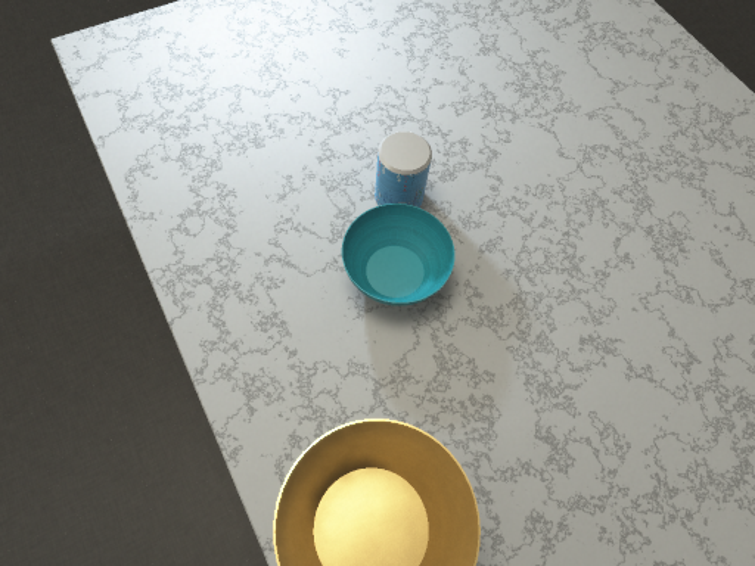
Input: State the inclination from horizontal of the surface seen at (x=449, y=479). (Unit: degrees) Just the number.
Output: 84
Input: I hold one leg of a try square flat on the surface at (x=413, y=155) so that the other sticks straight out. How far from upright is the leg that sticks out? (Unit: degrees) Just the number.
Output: 0
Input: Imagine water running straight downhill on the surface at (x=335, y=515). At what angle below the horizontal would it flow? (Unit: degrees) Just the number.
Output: 0
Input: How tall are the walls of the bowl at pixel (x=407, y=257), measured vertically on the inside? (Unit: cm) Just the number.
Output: 5.9
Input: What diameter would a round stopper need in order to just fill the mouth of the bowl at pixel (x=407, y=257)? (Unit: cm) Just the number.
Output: 14.7
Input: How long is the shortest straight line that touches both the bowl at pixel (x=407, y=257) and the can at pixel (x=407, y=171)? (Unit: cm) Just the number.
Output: 1.8
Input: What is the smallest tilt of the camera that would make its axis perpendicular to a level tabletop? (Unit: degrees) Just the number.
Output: 26
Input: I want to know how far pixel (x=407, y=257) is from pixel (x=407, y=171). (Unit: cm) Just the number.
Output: 12.7
